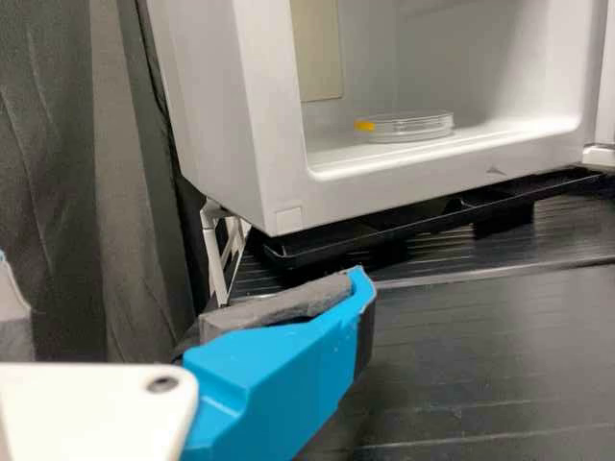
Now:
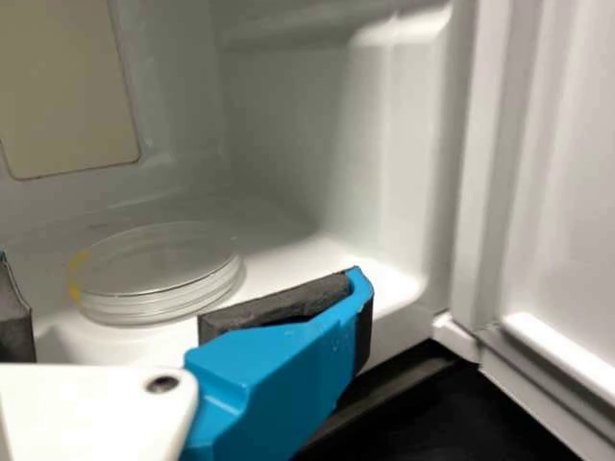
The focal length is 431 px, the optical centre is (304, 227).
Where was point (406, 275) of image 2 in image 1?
[565, 114]
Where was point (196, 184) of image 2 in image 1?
[375, 115]
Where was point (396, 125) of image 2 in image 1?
[560, 20]
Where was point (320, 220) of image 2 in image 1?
[489, 110]
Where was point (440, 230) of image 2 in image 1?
[590, 80]
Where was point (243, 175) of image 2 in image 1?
[412, 104]
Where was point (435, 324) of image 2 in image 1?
[585, 151]
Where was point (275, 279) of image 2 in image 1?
[471, 134]
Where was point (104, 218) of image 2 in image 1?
[323, 133]
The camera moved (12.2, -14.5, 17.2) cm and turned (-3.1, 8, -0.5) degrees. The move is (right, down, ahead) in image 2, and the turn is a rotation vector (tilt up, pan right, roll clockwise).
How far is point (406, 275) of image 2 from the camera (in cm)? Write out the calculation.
Same point in image 1: (565, 114)
Lens distortion: small
With the camera's turn undone = (565, 114) rotated by (3.1, -8, 0.5) degrees = (493, 100)
Shift in y = 100 - 275 = -175 px
Pixels from centre = 100 - 227 = -127 px
Depth = (focal length · move down - pixels from centre · move ahead) / shift = (431 · (-14.5) - (-127) · 17.2) / (-175) = (-6249.5 - (-2184.4)) / (-175) = -4065.1 / (-175) = 23.2 cm
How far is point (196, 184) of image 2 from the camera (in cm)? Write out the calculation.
Same point in image 1: (375, 115)
Lens distortion: small
With the camera's turn undone = (375, 115) rotated by (3.1, -8, 0.5) degrees = (316, 92)
Shift in x = 316 - 196 = 120 px
Pixels from centre = 316 - 304 = 12 px
Depth = (focal length · move right - pixels from centre · move ahead) / shift = (431 · 12.2 - 12 · 17.2) / 120 = (5258.2 - 206.4) / 120 = 5051.8 / 120 = 42.1 cm
